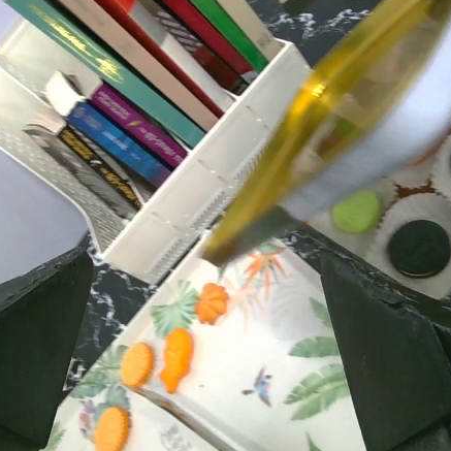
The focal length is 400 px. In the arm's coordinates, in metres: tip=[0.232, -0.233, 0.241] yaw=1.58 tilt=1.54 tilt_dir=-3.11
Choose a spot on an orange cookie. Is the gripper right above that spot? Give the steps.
Orange cookie: pixel (113, 428)
Going straight down, the gripper lands at: (400, 385)
Gap right in the picture ≈ -0.298 m
Gap up in the picture ≈ 0.000 m
Picture right, in the arm's axes = (cos(yaw), sin(yaw)) = (cos(1.58), sin(1.58)) = (-0.009, 1.000)
Picture up, in the arm's axes = (-sin(yaw), cos(yaw)) = (-1.000, -0.009)
Move = gap right × picture right + gap up × picture up = -0.298 × (-0.009, 1.000) + 0.000 × (-1.000, -0.009) = (0.003, -0.298) m
Target = tip + move = (0.232, -0.233) + (0.003, -0.298) = (0.235, -0.531) m
Distance to move = √(0.003² + (-0.298)²) = 0.298 m
Lined up (within 0.02 m)? 0.298 ≥ 0.02, so no
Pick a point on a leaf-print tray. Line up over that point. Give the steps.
Leaf-print tray: pixel (264, 385)
Going straight down, the gripper lands at: (400, 385)
Gap right in the picture ≈ -0.114 m
Gap up in the picture ≈ 0.018 m
Picture right, in the arm's axes = (cos(yaw), sin(yaw)) = (cos(1.58), sin(1.58)) = (-0.009, 1.000)
Picture up, in the arm's axes = (-sin(yaw), cos(yaw)) = (-1.000, -0.009)
Move = gap right × picture right + gap up × picture up = -0.114 × (-0.009, 1.000) + 0.018 × (-1.000, -0.009) = (-0.017, -0.114) m
Target = tip + move = (0.232, -0.233) + (-0.017, -0.114) = (0.215, -0.347) m
Distance to move = √((-0.017)² + (-0.114)²) = 0.115 m
Lined up to begin with (within 0.02 m)? 0.115 ≥ 0.02, so no
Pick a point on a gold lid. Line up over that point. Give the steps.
Gold lid: pixel (413, 19)
Going straight down, the gripper lands at: (400, 385)
Gap right in the picture ≈ 0.100 m
Gap up in the picture ≈ 0.137 m
Picture right, in the arm's axes = (cos(yaw), sin(yaw)) = (cos(1.58), sin(1.58)) = (-0.009, 1.000)
Picture up, in the arm's axes = (-sin(yaw), cos(yaw)) = (-1.000, -0.009)
Move = gap right × picture right + gap up × picture up = 0.100 × (-0.009, 1.000) + 0.137 × (-1.000, -0.009) = (-0.138, 0.099) m
Target = tip + move = (0.232, -0.233) + (-0.138, 0.099) = (0.094, -0.134) m
Distance to move = √((-0.138)² + 0.099²) = 0.170 m
Lined up to begin with (within 0.02 m)? 0.170 ≥ 0.02, so no
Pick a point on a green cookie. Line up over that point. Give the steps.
Green cookie: pixel (356, 215)
Going straight down, the gripper lands at: (400, 385)
Gap right in the picture ≈ 0.002 m
Gap up in the picture ≈ 0.147 m
Picture right, in the arm's axes = (cos(yaw), sin(yaw)) = (cos(1.58), sin(1.58)) = (-0.009, 1.000)
Picture up, in the arm's axes = (-sin(yaw), cos(yaw)) = (-1.000, -0.009)
Move = gap right × picture right + gap up × picture up = 0.002 × (-0.009, 1.000) + 0.147 × (-1.000, -0.009) = (-0.147, 0.001) m
Target = tip + move = (0.232, -0.233) + (-0.147, 0.001) = (0.085, -0.232) m
Distance to move = √((-0.147)² + 0.001²) = 0.147 m
Lined up to begin with (within 0.02 m)? 0.147 ≥ 0.02, so no
